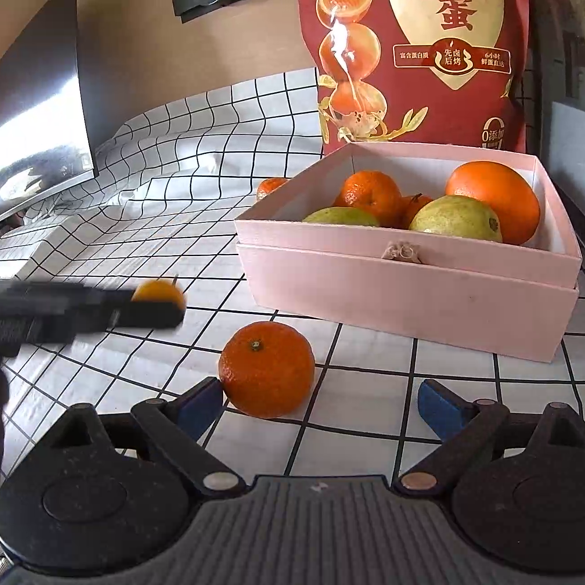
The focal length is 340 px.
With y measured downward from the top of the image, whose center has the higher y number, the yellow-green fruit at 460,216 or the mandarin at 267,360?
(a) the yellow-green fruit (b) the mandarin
b
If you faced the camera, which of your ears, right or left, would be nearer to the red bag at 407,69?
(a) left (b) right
a
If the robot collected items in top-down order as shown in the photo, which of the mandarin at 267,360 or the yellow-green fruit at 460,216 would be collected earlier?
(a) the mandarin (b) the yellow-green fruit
b
